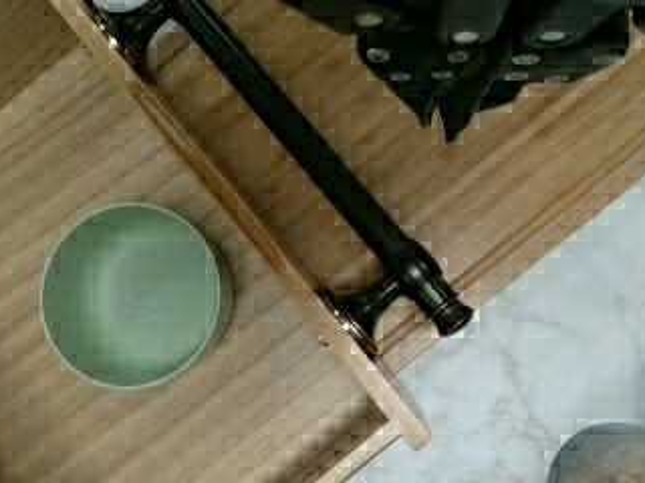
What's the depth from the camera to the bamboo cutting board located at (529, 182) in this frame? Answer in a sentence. Along the camera's viewing axis, the bamboo cutting board located at (529, 182) is 42.7 centimetres out.
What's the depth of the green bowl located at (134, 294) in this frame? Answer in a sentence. Along the camera's viewing axis, the green bowl located at (134, 294) is 42.2 centimetres out.
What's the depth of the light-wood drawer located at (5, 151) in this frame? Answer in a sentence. Along the camera's viewing axis, the light-wood drawer located at (5, 151) is 44.7 centimetres out.
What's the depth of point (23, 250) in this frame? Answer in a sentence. Along the camera's viewing axis, point (23, 250) is 43.8 centimetres out.
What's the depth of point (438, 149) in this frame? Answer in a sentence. Along the camera's viewing axis, point (438, 149) is 43.4 centimetres out.
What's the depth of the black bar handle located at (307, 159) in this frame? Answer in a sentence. Along the camera's viewing axis, the black bar handle located at (307, 159) is 36.8 centimetres out.
